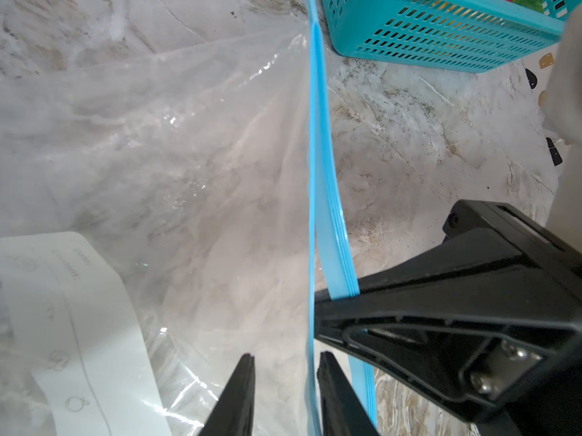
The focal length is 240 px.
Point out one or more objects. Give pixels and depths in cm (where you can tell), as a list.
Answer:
- light-blue zipper (319, 151)
- zip-top bag (168, 151): 19.0 cm

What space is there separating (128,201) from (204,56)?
13.3 cm

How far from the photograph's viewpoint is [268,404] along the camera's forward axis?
0.188m

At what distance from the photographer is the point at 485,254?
95mm

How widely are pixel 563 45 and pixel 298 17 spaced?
0.825ft

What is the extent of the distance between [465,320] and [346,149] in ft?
0.680

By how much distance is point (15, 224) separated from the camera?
147mm

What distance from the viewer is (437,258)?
9.9cm

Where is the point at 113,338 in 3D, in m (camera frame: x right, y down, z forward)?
(-0.117, 0.074, 0.156)

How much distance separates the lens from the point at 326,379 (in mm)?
80

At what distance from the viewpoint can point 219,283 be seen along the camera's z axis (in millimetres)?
189

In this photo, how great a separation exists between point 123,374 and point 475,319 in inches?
7.75

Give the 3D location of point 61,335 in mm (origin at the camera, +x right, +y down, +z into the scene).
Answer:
(-142, 68, 146)

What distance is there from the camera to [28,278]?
14.4 centimetres

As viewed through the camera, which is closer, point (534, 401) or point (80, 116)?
point (534, 401)

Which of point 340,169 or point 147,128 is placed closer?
point 147,128

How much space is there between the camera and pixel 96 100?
17.7 cm

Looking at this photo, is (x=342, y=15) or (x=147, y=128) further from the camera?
(x=342, y=15)
